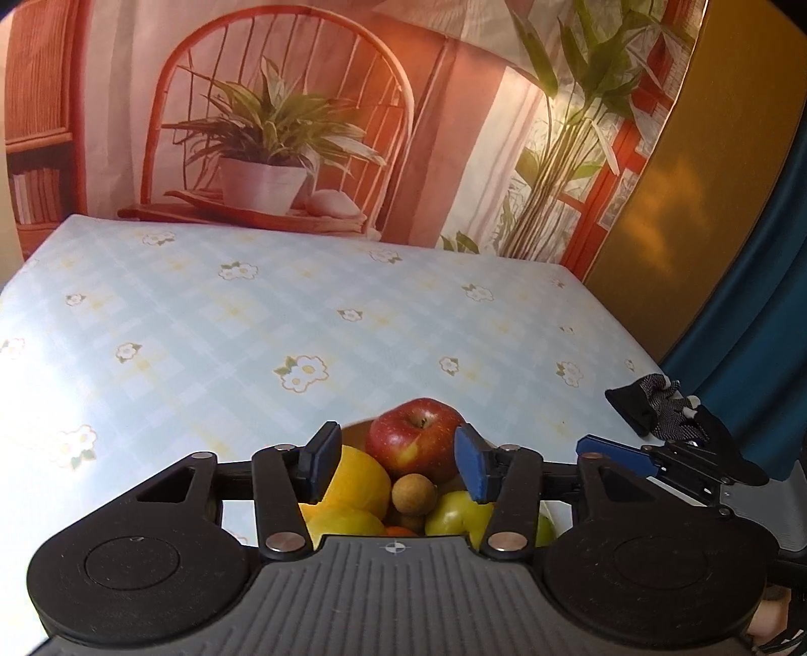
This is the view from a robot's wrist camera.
What's the actual width across the small brown round fruit at (413, 490) (cm)?
3 cm.
So how far away from us is the small brown round fruit at (413, 490) in this picture (cm)?
20 cm.
distance camera the potted plant at (273, 135)
In cm, please.
48 cm.
